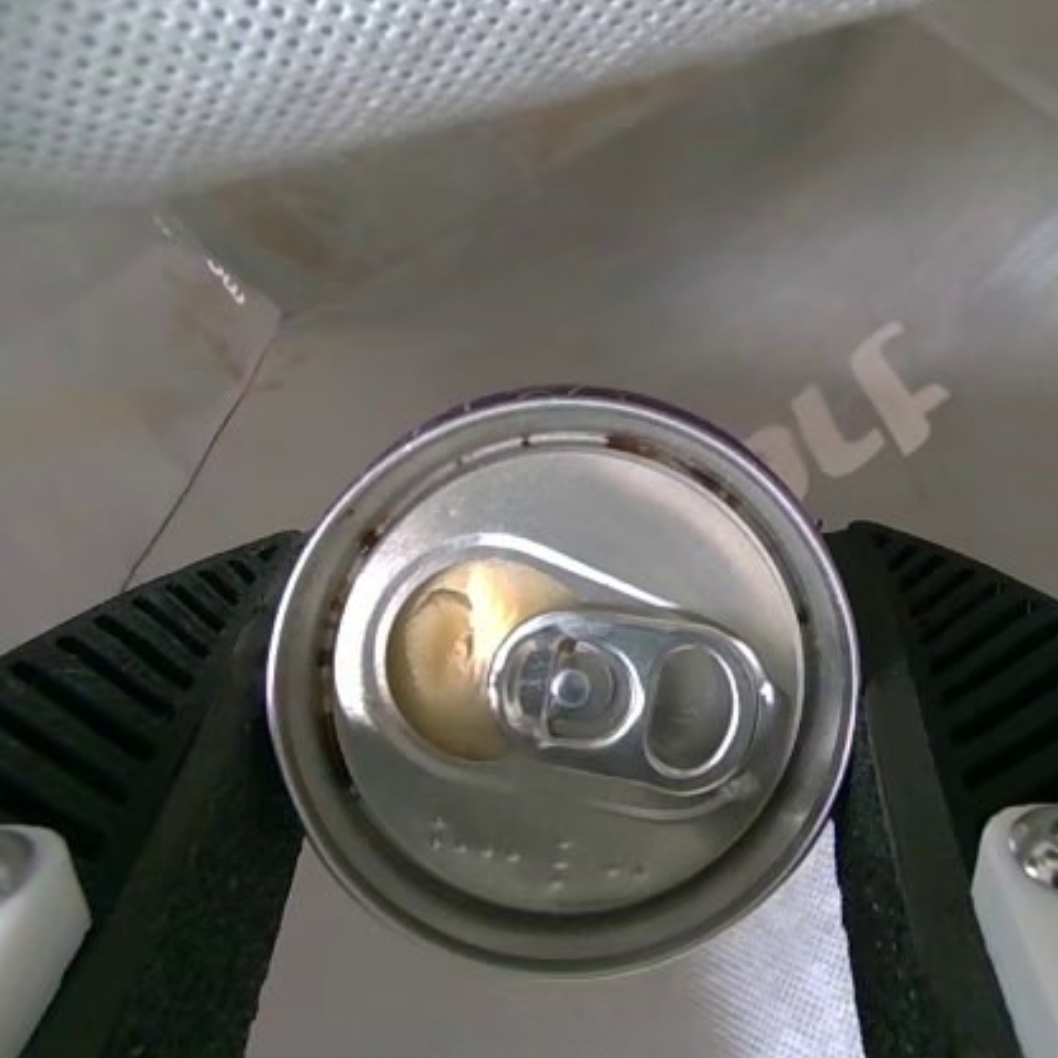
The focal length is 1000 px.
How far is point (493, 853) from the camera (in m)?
0.093
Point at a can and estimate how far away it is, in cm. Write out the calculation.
Location: (561, 861)
Edge pixels: (267, 679), (858, 679)
Apparent size = 858 − 267 = 591 px
Actual size ≈ 5.5 cm
Depth = focal length × actual size / apparent size = 1000 × 5.5 / 591 = 9.3 cm
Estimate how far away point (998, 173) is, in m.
0.309
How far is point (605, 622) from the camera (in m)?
0.093
